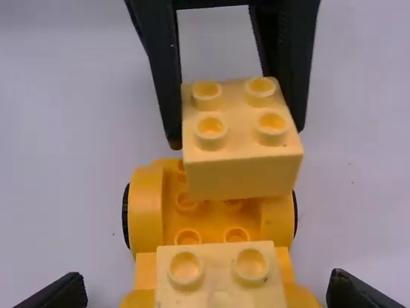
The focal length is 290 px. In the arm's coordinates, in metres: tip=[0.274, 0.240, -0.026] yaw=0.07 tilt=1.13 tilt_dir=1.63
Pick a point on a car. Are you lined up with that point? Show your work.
Car: pixel (147, 214)
Spot straight below the gripper: (205, 287)
Gap right in the picture ≈ -0.020 m
Gap up in the picture ≈ 0.019 m
Picture right, in the arm's axes = (cos(yaw), sin(yaw)) = (cos(0.07), sin(0.07)) = (0.998, 0.070)
Picture up, in the arm's axes = (-sin(yaw), cos(yaw)) = (-0.070, 0.998)
Move = gap right · picture right + gap up · picture up = -0.020 · (0.998, 0.070) + 0.019 · (-0.070, 0.998) = (-0.021, 0.018) m
Goal = tip + move = (0.274, 0.240) + (-0.021, 0.018) = (0.253, 0.258) m
Length of the move = √((-0.021)² + 0.018²) = 0.028 m
Lined up (within 0.02 m)? 0.028 ≥ 0.02, so no
